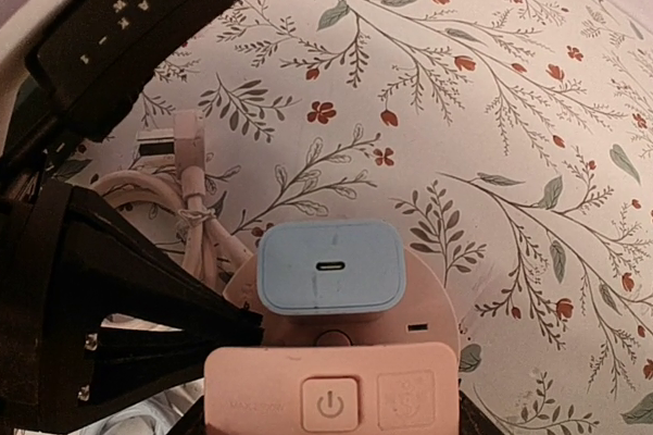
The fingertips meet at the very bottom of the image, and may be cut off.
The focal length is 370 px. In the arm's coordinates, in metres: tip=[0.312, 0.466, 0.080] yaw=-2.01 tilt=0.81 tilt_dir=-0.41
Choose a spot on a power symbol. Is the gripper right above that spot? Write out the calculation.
Power symbol: at (333, 410)
Where the gripper would land: (333, 413)
Gap right in the picture ≈ 0.001 m
Gap up in the picture ≈ 0.004 m
Picture right, in the arm's axes = (cos(yaw), sin(yaw)) = (cos(-2.01), sin(-2.01)) = (-0.425, -0.905)
Picture up, in the arm's axes = (-sin(yaw), cos(yaw)) = (0.905, -0.425)
Move = gap right × picture right + gap up × picture up = 0.001 × (-0.425, -0.905) + 0.004 × (0.905, -0.425) = (0.003, -0.003) m
New position = tip + move = (0.312, 0.466) + (0.003, -0.003) = (0.315, 0.463) m
Distance to move = √(0.003² + (-0.003)²) = 0.004 m
Lined up (within 0.02 m)? 0.004 < 0.02, so yes
